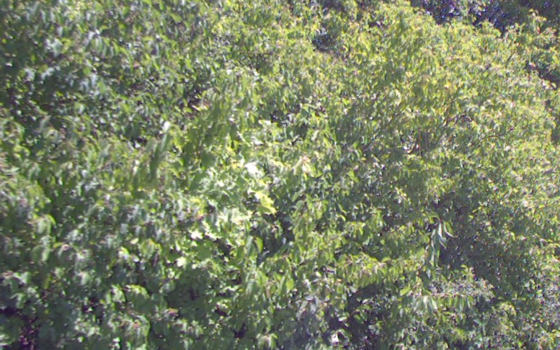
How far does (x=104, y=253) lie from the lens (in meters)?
3.53

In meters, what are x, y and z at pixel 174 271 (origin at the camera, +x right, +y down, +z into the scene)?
(-0.55, 0.49, 3.76)

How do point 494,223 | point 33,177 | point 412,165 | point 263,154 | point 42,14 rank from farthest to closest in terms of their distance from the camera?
point 494,223, point 412,165, point 263,154, point 33,177, point 42,14

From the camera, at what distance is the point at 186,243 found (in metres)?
3.78

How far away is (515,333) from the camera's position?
630 centimetres

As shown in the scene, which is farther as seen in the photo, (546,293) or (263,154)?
(546,293)

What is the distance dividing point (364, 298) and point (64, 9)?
2.68 meters

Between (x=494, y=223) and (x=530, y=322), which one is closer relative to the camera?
(x=494, y=223)

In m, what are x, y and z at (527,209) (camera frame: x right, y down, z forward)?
(1.98, 0.27, 5.67)

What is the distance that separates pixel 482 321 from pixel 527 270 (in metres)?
1.04

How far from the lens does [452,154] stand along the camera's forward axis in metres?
5.65

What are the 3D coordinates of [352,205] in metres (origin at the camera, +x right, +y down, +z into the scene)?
(0.53, 0.21, 5.13)

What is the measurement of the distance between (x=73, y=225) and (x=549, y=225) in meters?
5.00

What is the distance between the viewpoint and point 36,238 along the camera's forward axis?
3.16 m

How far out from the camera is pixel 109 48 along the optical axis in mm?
3434

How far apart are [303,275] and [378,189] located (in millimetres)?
1378

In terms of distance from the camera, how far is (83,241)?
2.86 m

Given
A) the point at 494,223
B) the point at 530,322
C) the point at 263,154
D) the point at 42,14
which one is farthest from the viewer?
the point at 530,322

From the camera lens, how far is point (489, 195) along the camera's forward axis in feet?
19.0

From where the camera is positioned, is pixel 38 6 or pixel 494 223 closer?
pixel 38 6

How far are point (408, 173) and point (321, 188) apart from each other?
701mm

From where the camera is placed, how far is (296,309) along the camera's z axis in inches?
163

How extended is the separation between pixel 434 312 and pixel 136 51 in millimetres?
2768
